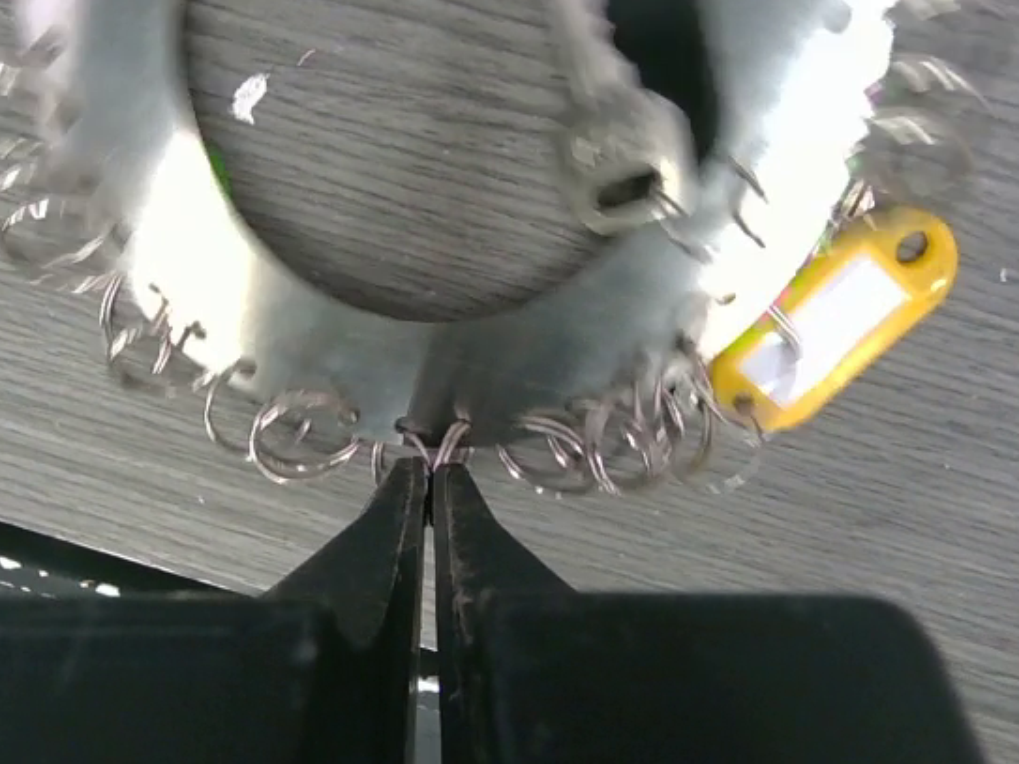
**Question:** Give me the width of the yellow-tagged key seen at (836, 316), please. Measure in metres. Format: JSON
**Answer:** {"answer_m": 0.020}

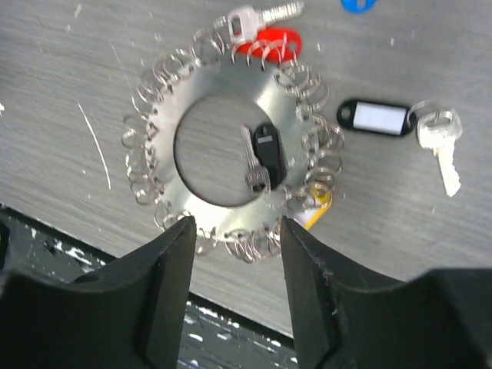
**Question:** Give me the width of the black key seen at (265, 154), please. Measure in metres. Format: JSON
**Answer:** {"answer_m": 0.019}

